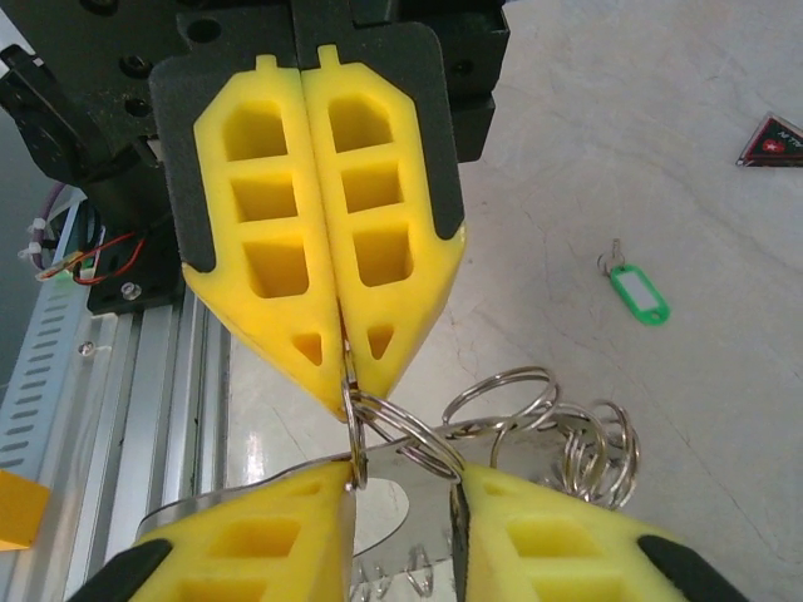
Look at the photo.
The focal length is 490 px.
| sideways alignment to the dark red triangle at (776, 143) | 291 millimeters right |
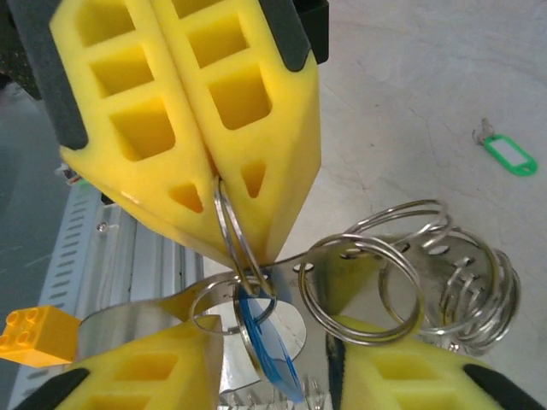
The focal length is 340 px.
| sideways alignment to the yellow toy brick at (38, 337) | 160 millimeters left |
